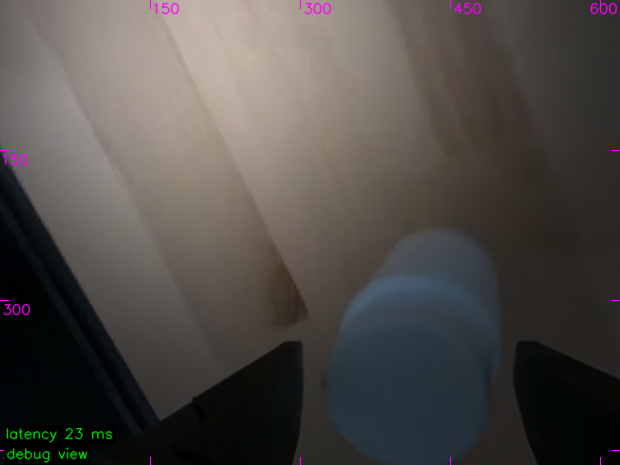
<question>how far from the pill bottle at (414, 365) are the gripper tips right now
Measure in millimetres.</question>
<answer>13</answer>
